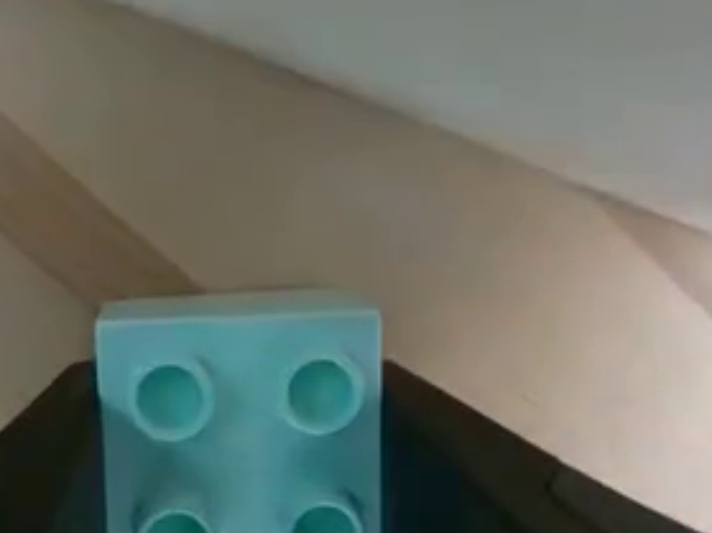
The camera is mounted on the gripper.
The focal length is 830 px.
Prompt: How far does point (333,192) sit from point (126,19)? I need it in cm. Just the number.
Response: 3.5

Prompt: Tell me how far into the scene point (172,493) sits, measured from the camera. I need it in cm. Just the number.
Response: 8.8

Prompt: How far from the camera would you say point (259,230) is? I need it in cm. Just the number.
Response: 11.0

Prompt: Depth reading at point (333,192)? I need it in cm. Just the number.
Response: 11.3

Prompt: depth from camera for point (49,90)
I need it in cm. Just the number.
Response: 10.1

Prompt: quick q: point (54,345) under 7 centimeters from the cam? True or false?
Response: false

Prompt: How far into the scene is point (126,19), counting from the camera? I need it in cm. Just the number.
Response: 10.3

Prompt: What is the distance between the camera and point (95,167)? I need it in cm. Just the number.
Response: 10.4

